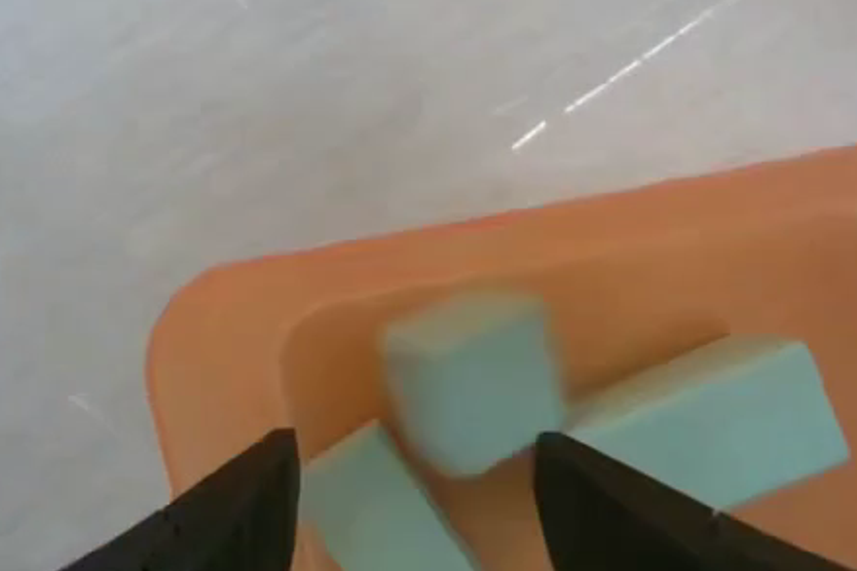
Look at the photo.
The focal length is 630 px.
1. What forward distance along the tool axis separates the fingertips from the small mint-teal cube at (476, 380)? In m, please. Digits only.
0.033
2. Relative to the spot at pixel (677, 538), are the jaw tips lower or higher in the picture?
higher
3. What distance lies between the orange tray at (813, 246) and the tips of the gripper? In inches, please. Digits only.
5.1
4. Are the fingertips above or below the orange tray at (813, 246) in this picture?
below
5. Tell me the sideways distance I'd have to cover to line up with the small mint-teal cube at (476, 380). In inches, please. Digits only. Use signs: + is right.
+0.6
